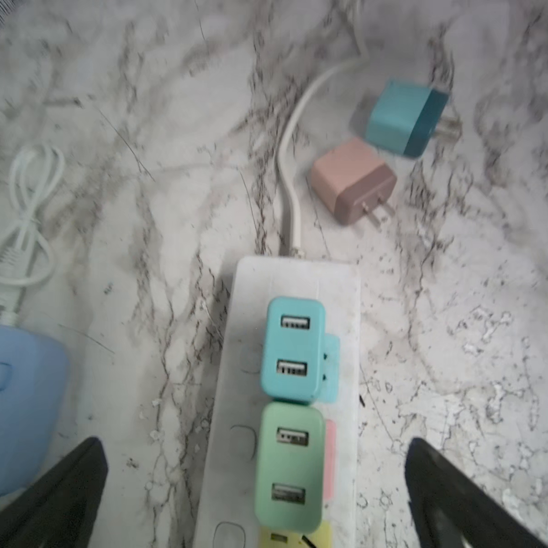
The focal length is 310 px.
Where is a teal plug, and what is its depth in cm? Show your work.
Pixel: (404, 118)
Endpoints: (375, 105), (435, 129)
Apparent span = √((435 - 375)² + (129 - 105)²) = 65 px
Real span ≈ 4.4 cm
Depth = focal length · real span / apparent span = 310 · 4.4 / 65 = 21.0 cm
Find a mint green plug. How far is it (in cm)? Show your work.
Pixel: (288, 497)
Endpoints: (257, 465), (323, 469)
Apparent span = √((323 - 257)² + (469 - 465)²) = 66 px
Real span ≈ 2.4 cm
Depth = focal length · real span / apparent span = 310 · 2.4 / 66 = 11.3 cm
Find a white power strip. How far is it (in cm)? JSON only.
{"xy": [267, 276], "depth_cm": 18.1}
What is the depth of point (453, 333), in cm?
18.9
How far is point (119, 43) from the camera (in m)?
0.311
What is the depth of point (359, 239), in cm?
21.6
